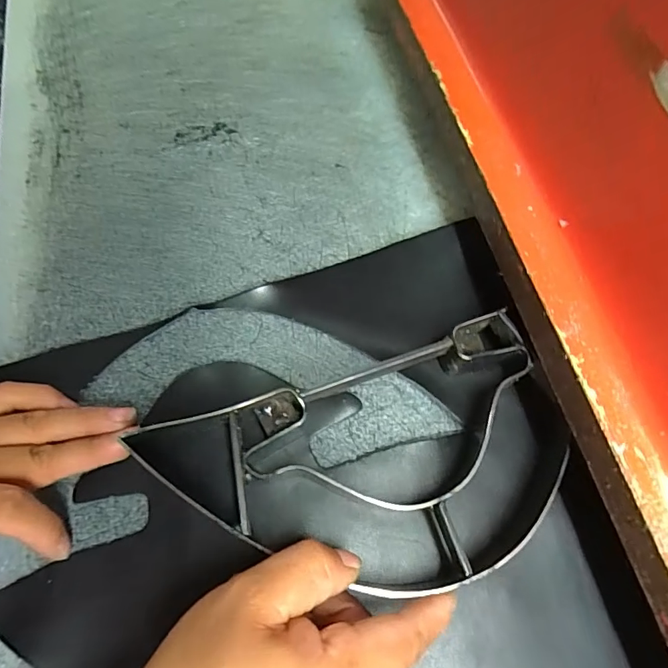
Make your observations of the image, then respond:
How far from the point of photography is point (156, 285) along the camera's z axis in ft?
0.978

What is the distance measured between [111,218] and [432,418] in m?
0.253

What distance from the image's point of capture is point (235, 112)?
1.166ft

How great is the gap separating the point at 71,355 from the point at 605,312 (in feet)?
0.982

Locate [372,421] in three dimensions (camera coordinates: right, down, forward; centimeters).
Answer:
(2.3, 5.2, 27.3)

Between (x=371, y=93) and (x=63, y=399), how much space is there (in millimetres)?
328

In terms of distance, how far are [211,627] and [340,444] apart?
0.383ft

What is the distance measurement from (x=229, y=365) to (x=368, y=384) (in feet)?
0.282

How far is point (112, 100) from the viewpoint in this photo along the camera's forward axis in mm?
350

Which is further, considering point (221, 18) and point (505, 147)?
point (221, 18)

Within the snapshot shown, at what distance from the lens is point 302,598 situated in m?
0.183

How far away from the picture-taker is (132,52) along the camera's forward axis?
0.366 meters

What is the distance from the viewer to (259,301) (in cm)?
29.6

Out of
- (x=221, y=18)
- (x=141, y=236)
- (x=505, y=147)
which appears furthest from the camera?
(x=221, y=18)

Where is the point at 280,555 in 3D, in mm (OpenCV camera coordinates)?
(-23, 94, 194)

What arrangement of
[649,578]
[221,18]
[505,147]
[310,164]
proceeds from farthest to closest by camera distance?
[221,18]
[310,164]
[505,147]
[649,578]

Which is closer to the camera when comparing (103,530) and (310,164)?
(103,530)

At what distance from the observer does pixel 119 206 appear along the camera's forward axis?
12.55 inches

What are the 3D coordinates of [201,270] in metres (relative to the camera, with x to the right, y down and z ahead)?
(-0.089, -0.043, 0.304)

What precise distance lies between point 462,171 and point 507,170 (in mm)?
33

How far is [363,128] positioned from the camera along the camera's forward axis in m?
0.365

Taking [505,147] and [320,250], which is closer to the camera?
[505,147]

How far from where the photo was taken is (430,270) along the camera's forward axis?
31.1cm
